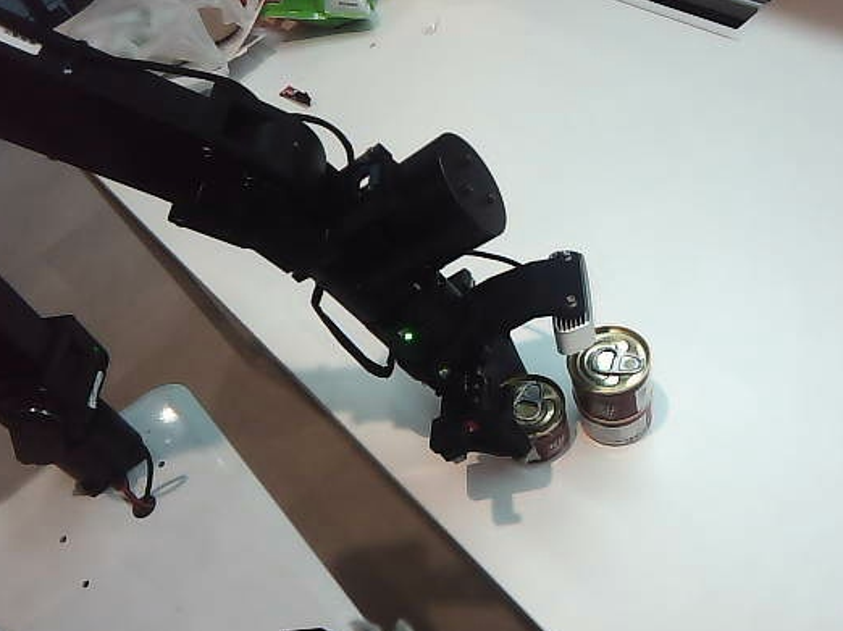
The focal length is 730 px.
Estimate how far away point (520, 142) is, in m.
0.732
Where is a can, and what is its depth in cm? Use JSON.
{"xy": [535, 397], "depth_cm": 50.5}
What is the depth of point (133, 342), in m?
1.933
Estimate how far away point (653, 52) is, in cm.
76.3
